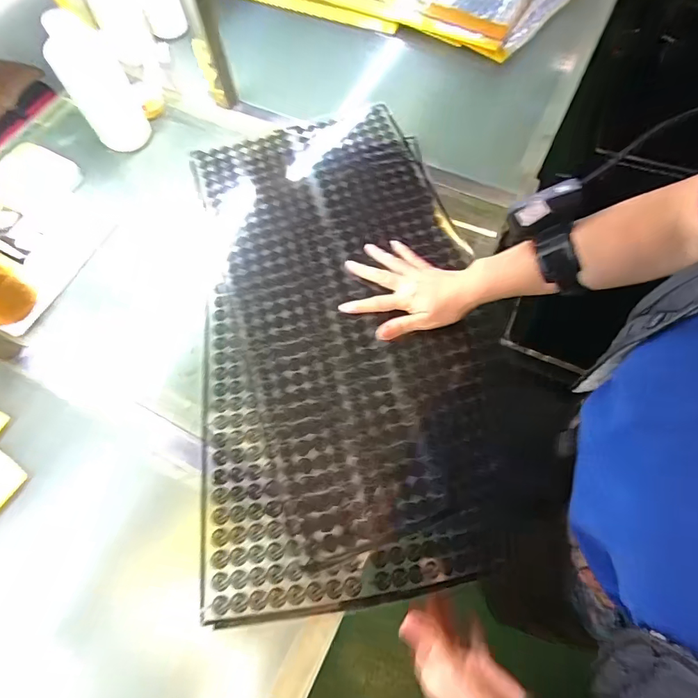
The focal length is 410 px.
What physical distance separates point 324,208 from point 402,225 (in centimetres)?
11.8

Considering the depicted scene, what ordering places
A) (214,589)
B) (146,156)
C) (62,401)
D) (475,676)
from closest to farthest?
(475,676)
(214,589)
(62,401)
(146,156)

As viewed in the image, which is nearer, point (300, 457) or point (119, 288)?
point (300, 457)

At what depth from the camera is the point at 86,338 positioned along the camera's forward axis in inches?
21.09

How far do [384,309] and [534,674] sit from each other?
111.5 centimetres

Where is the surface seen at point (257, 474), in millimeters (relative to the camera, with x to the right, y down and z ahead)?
(-100, 137, 451)

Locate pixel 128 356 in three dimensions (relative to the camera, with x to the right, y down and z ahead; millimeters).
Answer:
(-280, 9, 526)

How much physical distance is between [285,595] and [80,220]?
24.23 inches

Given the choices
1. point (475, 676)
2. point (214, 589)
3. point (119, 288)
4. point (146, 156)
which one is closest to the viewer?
point (475, 676)

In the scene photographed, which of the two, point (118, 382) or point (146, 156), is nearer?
point (118, 382)

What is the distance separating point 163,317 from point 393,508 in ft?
1.24

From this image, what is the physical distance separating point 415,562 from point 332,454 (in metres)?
0.14

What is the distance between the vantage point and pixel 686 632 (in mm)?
188

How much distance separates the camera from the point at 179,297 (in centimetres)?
55.7

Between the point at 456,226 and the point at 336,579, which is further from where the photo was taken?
the point at 456,226

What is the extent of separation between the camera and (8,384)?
0.50 metres

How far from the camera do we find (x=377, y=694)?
1.17 m

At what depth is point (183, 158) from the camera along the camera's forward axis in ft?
2.19

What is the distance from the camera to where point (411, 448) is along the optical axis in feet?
1.51

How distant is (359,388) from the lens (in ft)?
1.59

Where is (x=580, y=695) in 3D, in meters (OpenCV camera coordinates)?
(0.566, 0.848, 1.011)

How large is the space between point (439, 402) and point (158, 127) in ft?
2.14

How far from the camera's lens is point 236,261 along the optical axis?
57.0 cm
